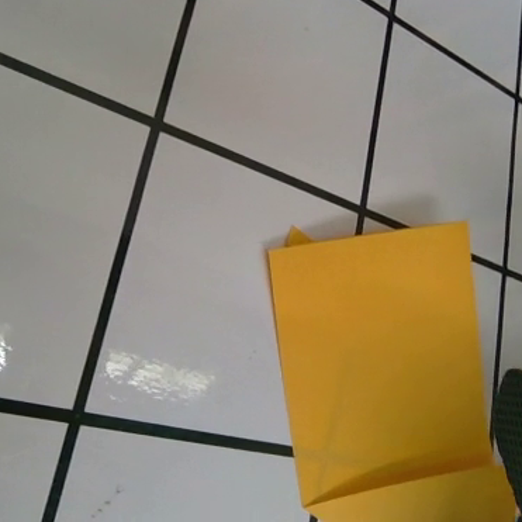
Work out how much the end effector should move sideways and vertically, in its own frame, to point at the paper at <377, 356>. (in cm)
Right: 6 centimetres, down: 9 centimetres.
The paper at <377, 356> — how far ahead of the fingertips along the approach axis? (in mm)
Approximately 104 millimetres.
